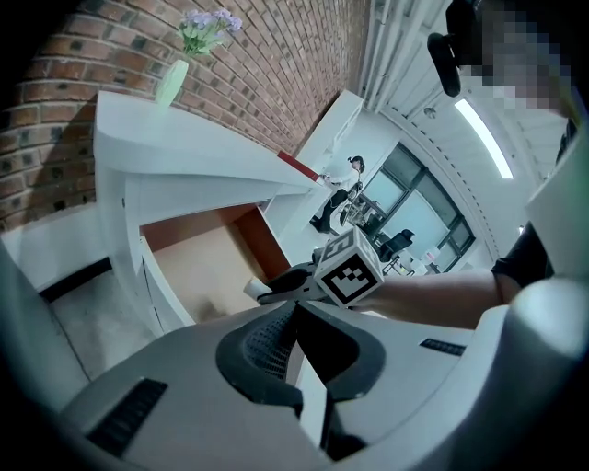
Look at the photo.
drawer visible? Reply YES or NO. -> YES
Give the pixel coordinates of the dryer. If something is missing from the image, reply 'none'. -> none
